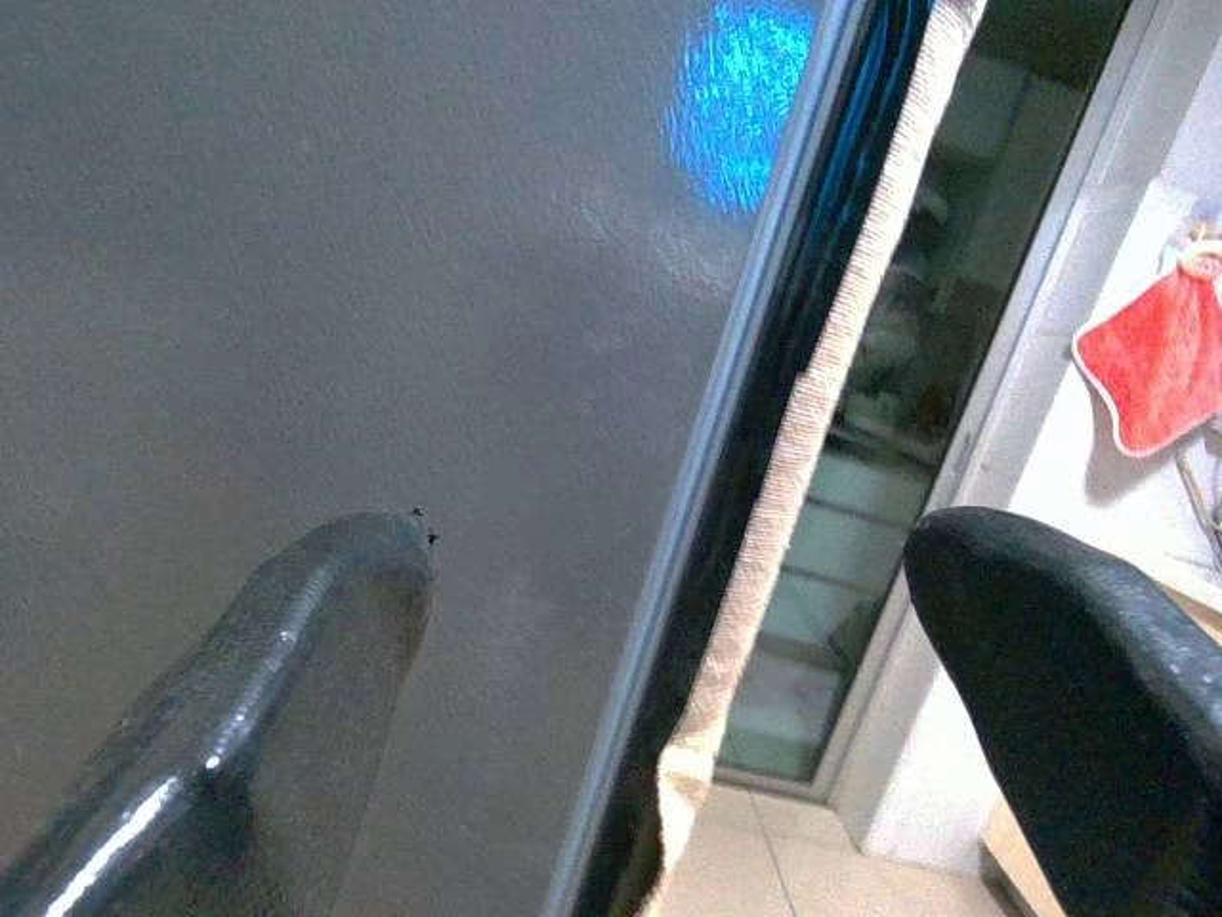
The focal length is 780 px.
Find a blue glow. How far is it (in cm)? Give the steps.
Pixel: (736, 96)
Opposite edges: (677, 81), (788, 116)
Span in the image = √((788 − 677)² + (116 − 81)²) = 116 px
Physical span ≈ 3.5 cm
Depth = focal length × physical span ÷ span in the image = 780 × 3.5 ÷ 116 = 23.5 cm
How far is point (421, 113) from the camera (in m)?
0.22
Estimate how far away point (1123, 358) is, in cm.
117.9
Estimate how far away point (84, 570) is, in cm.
25.0
